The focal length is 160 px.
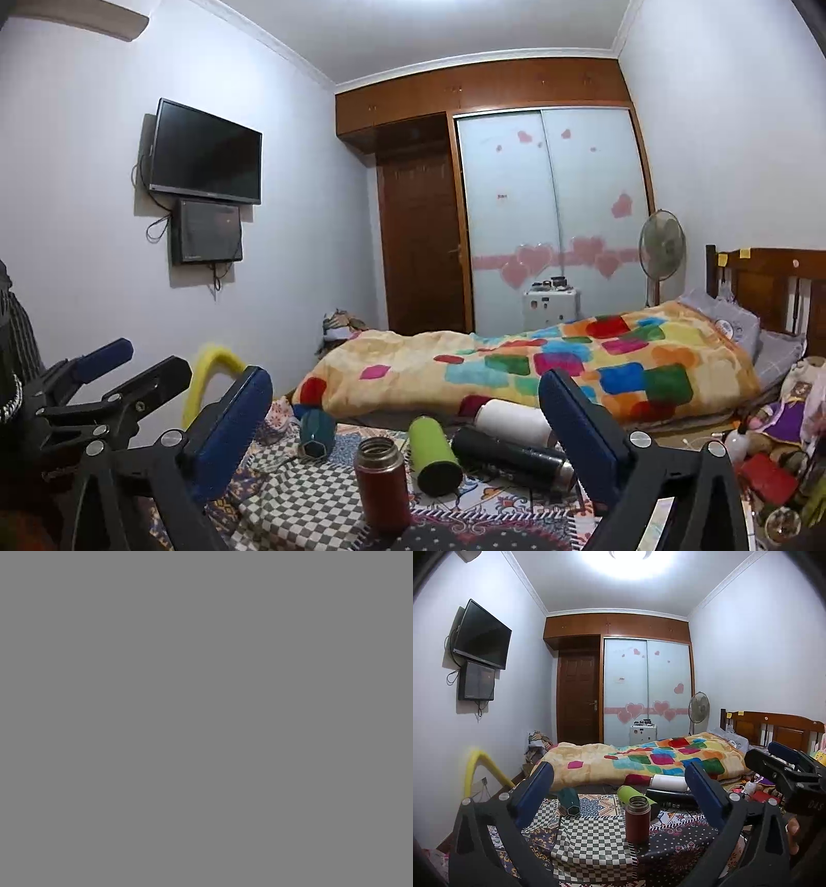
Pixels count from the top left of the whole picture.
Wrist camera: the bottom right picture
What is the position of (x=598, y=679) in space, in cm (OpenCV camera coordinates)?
(-42.3, -72.4, 297.7)

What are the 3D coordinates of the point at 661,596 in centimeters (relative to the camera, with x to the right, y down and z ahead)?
(61.4, -178.8, 178.7)

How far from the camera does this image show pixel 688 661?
2458mm

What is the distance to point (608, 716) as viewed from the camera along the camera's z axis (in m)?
2.461

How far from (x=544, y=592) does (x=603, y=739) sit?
2481 mm

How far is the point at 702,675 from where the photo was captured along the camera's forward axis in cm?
219.7

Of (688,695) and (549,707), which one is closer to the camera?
(688,695)

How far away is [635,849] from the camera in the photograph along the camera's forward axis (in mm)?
283

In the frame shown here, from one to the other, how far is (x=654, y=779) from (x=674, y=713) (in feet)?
6.909

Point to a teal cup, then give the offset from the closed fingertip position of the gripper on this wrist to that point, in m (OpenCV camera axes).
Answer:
(569, 801), offset (-0.159, 0.228, 0.302)

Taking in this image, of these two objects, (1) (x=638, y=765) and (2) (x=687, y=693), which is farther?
(2) (x=687, y=693)

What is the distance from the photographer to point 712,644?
1.781 meters

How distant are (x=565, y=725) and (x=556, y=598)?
7.637 feet

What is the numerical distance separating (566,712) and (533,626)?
173.4 centimetres

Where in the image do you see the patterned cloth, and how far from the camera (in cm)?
(591, 843), 30.2 cm

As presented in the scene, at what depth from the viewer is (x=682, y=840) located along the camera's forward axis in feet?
0.952

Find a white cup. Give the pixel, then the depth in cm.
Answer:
[668, 782], 52.2 cm

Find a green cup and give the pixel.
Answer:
[635,797]

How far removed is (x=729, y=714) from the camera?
157.2 cm

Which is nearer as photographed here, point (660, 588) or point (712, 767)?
point (712, 767)

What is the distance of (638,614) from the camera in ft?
7.646

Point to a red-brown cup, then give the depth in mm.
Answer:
(637,819), 297 mm

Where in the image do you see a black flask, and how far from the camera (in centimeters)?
(671, 799), 44.6 centimeters
